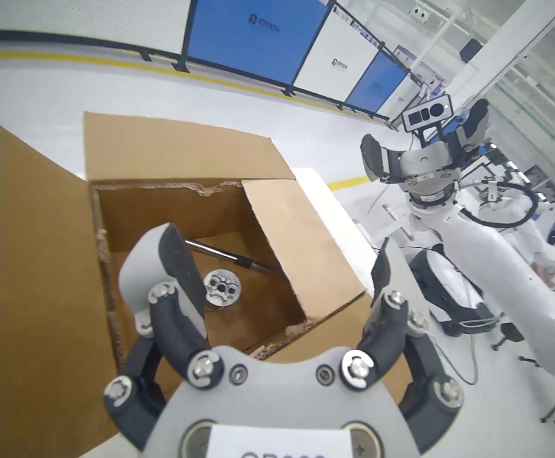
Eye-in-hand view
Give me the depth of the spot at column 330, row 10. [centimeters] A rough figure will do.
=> 222
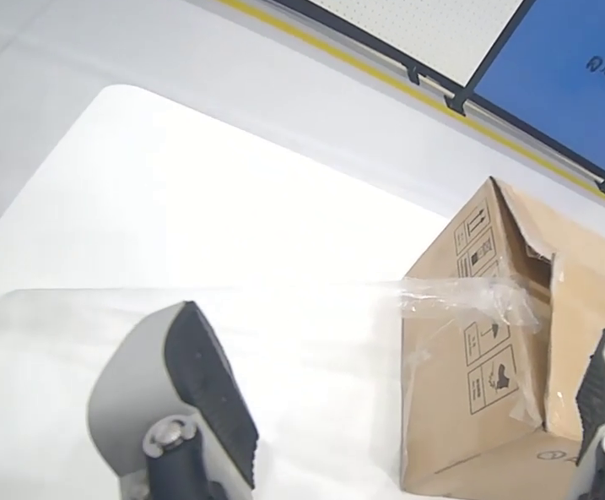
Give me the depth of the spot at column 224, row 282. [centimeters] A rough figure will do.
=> 38
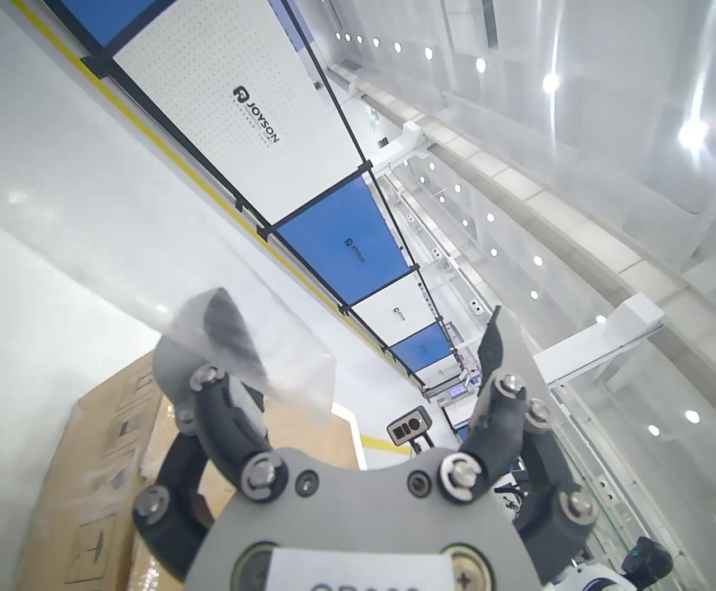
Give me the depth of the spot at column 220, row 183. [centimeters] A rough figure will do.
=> 209
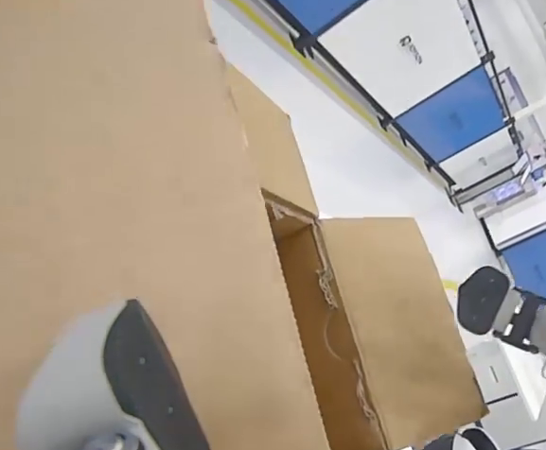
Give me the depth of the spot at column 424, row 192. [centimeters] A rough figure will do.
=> 473
